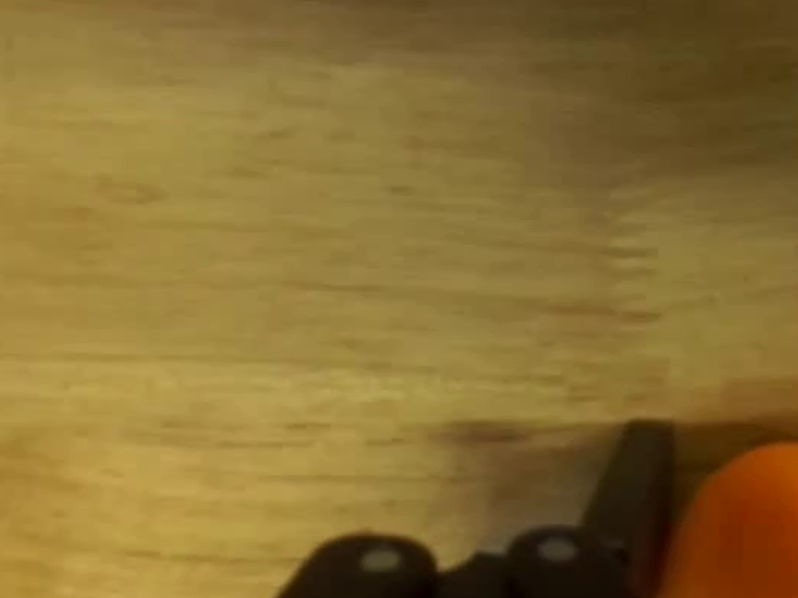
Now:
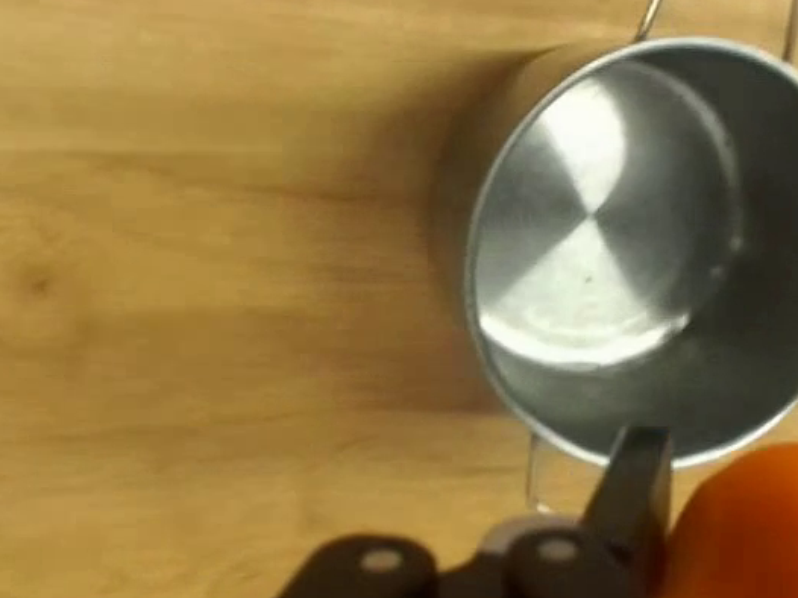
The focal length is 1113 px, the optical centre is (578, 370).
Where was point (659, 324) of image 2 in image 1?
out of view
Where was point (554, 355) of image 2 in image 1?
out of view
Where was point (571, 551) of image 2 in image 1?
on the gripper
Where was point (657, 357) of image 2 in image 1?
out of view
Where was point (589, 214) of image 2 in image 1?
out of view
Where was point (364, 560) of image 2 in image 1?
on the gripper
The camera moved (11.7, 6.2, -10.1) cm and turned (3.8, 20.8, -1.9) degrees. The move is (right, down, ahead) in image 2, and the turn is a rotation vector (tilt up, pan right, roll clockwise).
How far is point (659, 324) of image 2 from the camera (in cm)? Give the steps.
In image 1: out of view, so can't triangulate
Depth by eye ≈ 32.0 cm
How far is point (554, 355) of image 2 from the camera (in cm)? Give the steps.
In image 1: out of view, so can't triangulate
Depth by eye ≈ 31.2 cm
